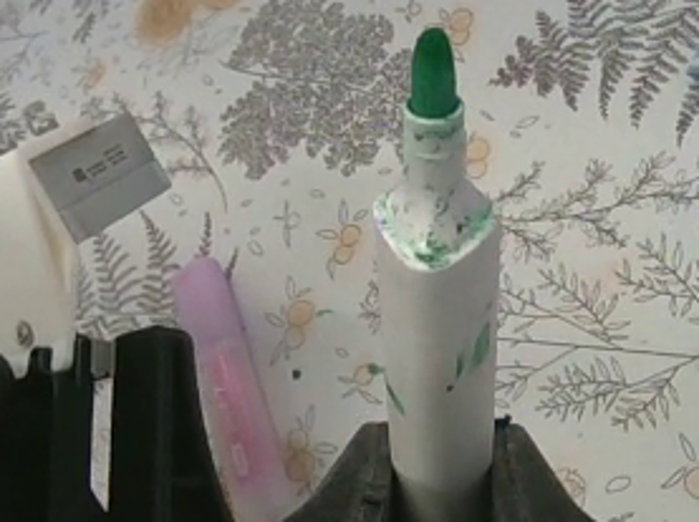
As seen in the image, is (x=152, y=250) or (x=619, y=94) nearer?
(x=619, y=94)

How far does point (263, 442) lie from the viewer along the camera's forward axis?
14.69 inches

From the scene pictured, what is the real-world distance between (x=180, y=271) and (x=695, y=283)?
0.754 feet

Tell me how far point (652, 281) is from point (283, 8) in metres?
0.23

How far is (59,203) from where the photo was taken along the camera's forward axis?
25.4cm

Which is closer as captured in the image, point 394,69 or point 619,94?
point 619,94

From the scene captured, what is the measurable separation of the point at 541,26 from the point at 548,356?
12.9 centimetres

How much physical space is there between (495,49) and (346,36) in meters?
0.08

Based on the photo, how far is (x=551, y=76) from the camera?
0.36 meters

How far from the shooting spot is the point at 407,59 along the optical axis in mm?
407

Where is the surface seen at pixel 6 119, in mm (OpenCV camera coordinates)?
(-184, -76, 565)

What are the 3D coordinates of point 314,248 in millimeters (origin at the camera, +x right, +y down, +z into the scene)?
(-13, -5, 403)

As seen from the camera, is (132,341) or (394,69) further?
(394,69)

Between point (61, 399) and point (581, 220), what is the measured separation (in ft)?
0.60

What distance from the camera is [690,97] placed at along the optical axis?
0.33 meters

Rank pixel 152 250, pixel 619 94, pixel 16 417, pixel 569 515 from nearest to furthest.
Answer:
pixel 569 515, pixel 16 417, pixel 619 94, pixel 152 250

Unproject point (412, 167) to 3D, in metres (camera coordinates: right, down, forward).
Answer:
(0.006, -0.008, 0.090)

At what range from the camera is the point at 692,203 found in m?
0.31

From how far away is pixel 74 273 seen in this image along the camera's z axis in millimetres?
247

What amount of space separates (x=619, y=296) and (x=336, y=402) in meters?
0.12

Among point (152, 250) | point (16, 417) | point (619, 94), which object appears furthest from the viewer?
point (152, 250)

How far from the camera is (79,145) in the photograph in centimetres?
26.4

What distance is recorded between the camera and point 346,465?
0.12 meters
